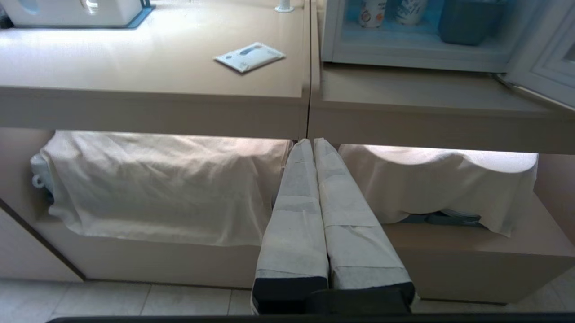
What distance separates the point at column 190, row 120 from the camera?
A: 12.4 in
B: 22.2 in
B
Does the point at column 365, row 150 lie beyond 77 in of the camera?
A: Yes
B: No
B
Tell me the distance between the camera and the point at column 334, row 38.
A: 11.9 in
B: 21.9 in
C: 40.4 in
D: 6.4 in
B
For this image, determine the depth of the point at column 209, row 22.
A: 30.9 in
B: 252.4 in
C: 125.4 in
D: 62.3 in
A
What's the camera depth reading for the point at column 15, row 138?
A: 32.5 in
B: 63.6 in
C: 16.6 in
A
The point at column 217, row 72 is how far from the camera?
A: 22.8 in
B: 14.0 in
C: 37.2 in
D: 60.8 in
A
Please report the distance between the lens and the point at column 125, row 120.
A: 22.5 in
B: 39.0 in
A
